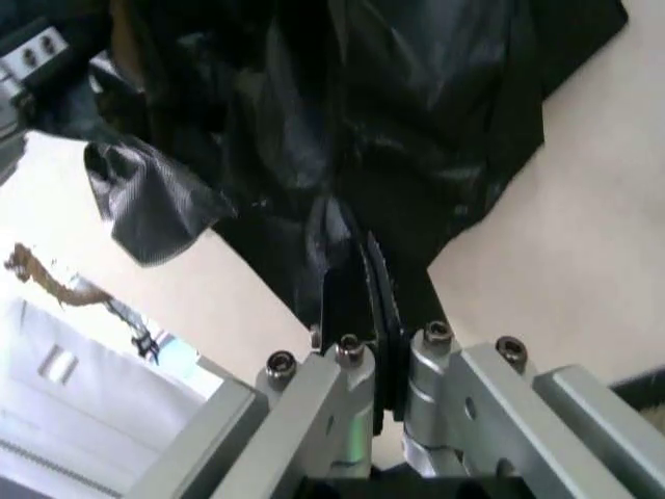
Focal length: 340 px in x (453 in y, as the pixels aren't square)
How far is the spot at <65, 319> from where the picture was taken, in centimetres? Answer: 105.4 cm or so.
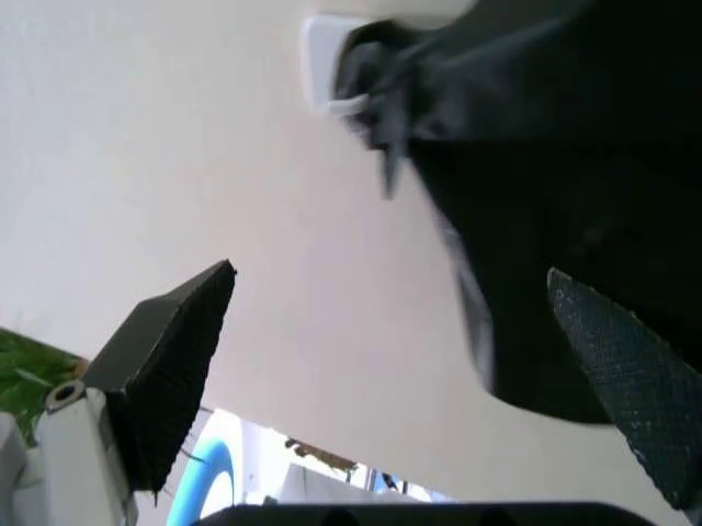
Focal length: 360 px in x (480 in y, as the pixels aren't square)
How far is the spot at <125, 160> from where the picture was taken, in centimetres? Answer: 35.5 cm or so.
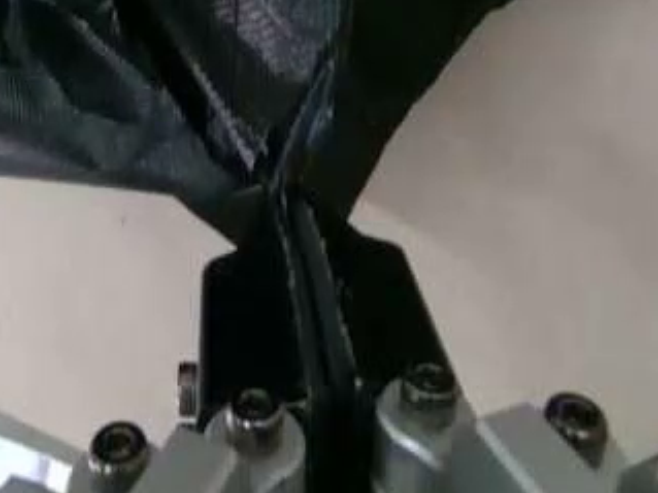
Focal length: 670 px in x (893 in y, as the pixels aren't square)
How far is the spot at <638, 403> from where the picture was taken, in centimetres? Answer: 54.2 cm or so.
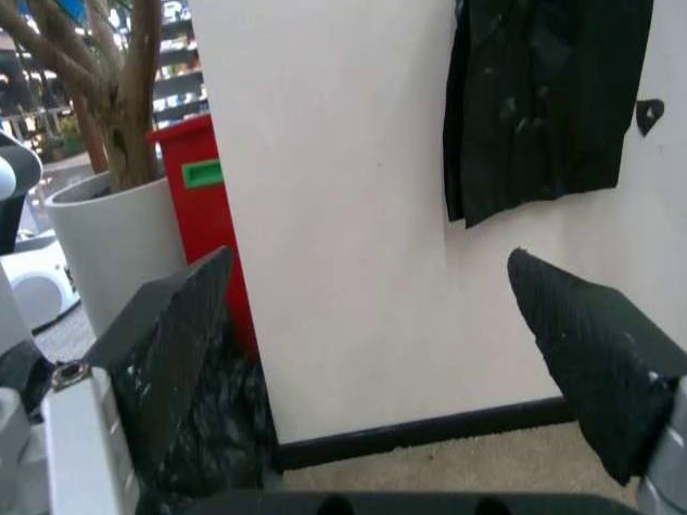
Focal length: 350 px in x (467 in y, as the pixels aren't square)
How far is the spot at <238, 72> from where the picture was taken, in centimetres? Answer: 56.4 cm or so.
